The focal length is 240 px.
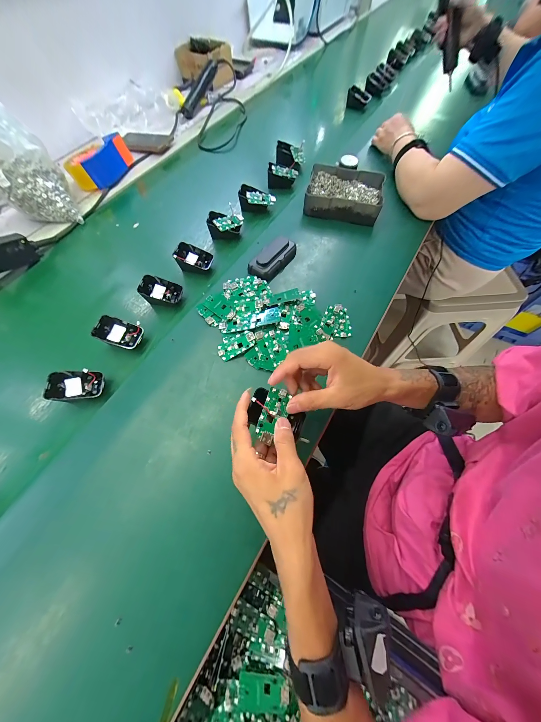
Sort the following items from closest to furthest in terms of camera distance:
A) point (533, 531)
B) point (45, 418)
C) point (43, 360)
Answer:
point (533, 531) < point (45, 418) < point (43, 360)

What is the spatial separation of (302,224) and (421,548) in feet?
2.020

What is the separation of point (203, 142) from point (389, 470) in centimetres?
97.4

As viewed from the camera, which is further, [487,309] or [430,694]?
[487,309]

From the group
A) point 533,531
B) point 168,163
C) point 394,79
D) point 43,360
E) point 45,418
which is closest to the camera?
point 533,531

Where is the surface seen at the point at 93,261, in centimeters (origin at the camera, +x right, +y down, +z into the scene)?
(-46.0, -25.9, 62.4)

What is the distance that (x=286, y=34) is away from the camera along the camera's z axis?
1.054 metres

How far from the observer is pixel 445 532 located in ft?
1.167

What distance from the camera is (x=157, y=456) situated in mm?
334

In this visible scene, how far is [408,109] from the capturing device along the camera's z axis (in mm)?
1038

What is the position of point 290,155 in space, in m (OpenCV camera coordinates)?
(0.052, -0.533, 0.625)

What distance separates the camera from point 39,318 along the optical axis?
1.838ft

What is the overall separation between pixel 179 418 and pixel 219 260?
0.337 m

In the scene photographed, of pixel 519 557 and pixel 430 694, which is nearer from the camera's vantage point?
pixel 519 557

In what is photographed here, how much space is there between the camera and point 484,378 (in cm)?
32.4

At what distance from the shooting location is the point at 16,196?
498 millimetres

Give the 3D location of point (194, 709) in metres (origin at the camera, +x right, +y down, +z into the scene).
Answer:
(-0.096, 0.441, 0.304)

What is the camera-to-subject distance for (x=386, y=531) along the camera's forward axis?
1.309 ft

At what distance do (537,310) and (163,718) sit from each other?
5.137ft

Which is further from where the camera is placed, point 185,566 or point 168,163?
point 168,163

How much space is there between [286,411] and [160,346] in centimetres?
25.6

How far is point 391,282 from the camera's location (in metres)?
0.462

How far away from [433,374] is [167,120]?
1.056 m
